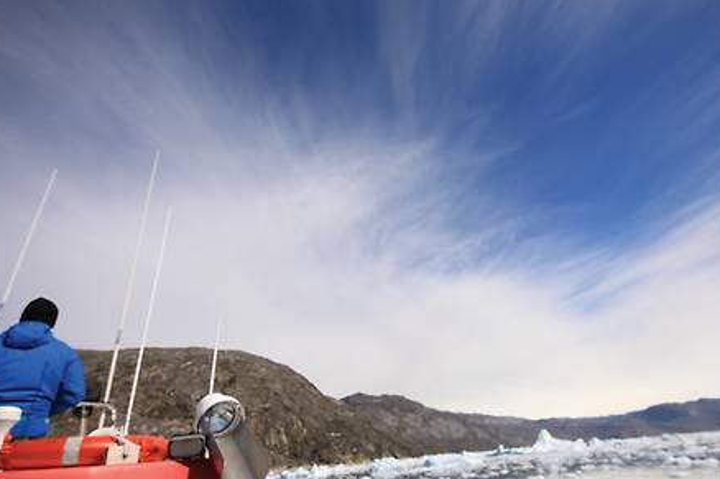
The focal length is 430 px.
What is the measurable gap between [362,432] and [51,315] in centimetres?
6812

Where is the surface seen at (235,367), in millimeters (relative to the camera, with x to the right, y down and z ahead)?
(-17544, 19089, 62324)

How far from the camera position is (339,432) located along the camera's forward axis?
197ft

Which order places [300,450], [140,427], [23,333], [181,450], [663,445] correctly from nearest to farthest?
[181,450] < [23,333] < [140,427] < [300,450] < [663,445]

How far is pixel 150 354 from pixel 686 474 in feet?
210

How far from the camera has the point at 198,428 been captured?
271 centimetres

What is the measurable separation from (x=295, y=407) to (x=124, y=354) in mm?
27271

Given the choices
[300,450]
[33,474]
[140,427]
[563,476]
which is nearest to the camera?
[33,474]

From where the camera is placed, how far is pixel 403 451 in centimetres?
6886

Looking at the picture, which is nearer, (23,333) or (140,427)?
(23,333)

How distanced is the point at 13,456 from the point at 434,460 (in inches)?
2566

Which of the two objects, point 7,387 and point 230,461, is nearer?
point 230,461

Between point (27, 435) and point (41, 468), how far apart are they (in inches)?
35.8

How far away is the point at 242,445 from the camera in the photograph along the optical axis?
2.61 metres

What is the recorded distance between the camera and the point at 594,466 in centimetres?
3739

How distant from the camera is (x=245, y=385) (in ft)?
191

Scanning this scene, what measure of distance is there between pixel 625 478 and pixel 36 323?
3359 centimetres

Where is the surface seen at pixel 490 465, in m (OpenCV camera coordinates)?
(16.58, 28.60, 50.80)

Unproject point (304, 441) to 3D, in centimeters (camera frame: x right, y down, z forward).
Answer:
(-672, 2608, 5328)

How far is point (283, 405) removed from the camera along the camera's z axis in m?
57.0

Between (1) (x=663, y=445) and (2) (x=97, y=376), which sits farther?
(1) (x=663, y=445)

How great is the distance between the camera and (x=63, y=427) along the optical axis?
44.1 metres

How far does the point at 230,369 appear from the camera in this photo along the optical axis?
61.0m
